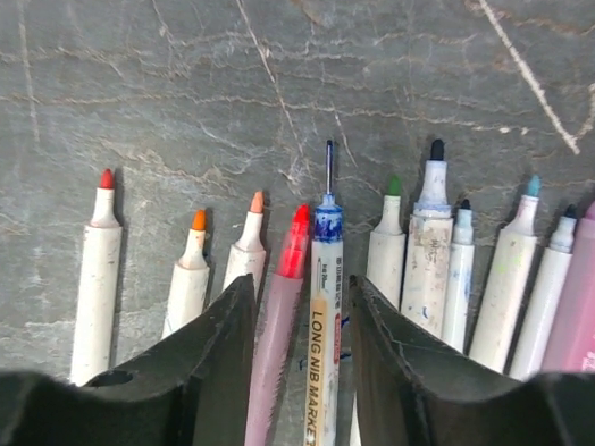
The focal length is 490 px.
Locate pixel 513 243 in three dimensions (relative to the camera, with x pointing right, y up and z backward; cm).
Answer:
(7.6, -0.7, -17.0)

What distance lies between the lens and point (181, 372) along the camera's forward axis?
7.7cm

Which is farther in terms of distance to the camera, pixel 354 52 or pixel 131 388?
pixel 354 52

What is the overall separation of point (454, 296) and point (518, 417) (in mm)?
140

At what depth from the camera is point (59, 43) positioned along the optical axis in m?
0.17

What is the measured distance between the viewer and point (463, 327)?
17.6cm

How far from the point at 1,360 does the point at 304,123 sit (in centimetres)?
14.7

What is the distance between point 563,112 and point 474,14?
4.7 centimetres

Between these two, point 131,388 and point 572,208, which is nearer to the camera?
point 131,388

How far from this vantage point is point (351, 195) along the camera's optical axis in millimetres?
178

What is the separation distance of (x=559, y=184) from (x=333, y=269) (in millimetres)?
88

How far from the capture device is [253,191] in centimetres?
17.8

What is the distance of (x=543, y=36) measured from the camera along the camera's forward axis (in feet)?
0.55

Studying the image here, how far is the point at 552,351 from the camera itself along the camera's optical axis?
17.4 centimetres

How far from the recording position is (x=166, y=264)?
0.18 metres

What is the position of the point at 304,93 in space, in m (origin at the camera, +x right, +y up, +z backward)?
(0.003, 0.046, -0.174)

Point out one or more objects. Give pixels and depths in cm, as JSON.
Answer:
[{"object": "blue long-nib marker", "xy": [325, 297], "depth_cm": 17.2}, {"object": "red pen", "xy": [288, 251], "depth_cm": 17.1}]
